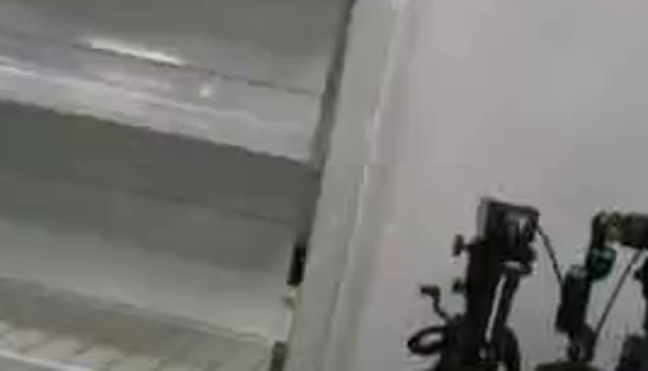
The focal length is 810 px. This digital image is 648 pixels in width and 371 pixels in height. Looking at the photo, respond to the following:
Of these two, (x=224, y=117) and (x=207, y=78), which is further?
(x=207, y=78)

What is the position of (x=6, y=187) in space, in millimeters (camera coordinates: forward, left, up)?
(1432, 548, -8)

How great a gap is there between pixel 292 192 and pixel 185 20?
0.348 meters

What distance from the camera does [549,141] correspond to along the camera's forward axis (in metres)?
1.492

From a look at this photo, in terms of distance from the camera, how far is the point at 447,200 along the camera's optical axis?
149.0 centimetres

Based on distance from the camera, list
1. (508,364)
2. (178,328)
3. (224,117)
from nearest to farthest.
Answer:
(224,117), (508,364), (178,328)

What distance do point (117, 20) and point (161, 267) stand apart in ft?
1.411

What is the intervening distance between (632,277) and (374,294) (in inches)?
18.16

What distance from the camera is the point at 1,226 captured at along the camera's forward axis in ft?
4.698

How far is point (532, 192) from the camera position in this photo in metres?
1.489

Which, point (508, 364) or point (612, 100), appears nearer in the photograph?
point (508, 364)

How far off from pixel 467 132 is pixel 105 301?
71.7 cm

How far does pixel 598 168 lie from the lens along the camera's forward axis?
1.483 meters

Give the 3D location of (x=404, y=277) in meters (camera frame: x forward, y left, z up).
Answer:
(1.472, -0.149, -0.171)

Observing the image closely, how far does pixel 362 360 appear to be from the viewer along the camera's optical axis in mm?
1456

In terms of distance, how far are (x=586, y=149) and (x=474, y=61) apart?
0.863ft

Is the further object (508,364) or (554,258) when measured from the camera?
(554,258)

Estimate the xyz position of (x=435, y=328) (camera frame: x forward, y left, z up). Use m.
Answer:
(1.281, -0.182, -0.232)

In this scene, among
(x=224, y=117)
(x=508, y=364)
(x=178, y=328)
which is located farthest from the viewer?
(x=178, y=328)

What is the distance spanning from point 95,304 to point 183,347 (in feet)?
0.735

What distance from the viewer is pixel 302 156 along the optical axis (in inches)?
39.23

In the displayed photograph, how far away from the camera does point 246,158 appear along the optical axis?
137.8cm

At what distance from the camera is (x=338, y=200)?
1.386 m
